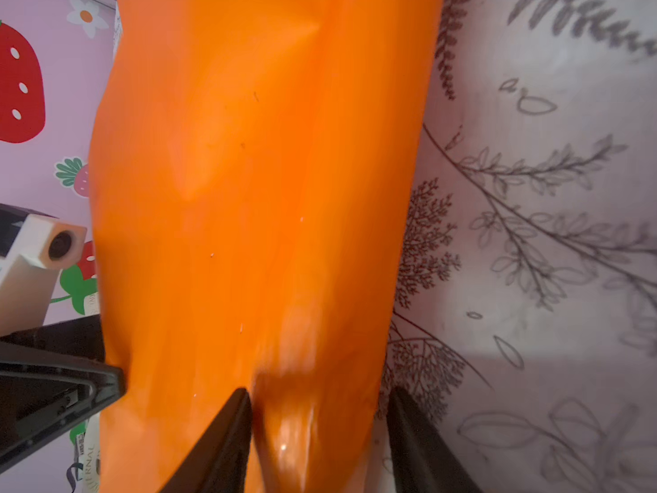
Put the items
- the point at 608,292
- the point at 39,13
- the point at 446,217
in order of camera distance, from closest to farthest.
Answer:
the point at 608,292 → the point at 446,217 → the point at 39,13

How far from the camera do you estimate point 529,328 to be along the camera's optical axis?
78 millimetres

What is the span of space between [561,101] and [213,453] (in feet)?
0.37

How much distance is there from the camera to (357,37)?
7.3 centimetres

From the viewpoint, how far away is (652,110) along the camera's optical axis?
0.206ft

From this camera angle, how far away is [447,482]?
0.205 feet

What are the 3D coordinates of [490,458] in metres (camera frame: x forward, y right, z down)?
(0.085, 0.044, 0.053)

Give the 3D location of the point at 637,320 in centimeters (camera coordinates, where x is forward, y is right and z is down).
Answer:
(6.5, 6.4, 1.4)

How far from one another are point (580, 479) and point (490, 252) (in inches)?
2.00

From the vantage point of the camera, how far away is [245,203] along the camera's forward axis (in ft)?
0.36

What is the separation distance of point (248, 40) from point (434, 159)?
7.3 centimetres

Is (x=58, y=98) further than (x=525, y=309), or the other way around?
(x=58, y=98)

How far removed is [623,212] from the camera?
0.07m

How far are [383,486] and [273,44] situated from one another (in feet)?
0.47

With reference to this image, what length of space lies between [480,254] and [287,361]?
2.41 inches

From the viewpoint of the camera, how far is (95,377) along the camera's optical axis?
5.90 inches

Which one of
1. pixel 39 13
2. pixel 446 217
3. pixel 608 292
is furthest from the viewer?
pixel 39 13

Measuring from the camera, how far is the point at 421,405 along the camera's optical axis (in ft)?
0.33

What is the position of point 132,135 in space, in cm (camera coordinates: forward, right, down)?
(15.9, -10.8, -5.7)

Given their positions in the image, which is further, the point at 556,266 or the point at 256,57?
the point at 256,57

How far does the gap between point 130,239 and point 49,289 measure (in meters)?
0.08

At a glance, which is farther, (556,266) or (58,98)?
(58,98)

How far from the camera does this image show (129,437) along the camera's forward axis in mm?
169
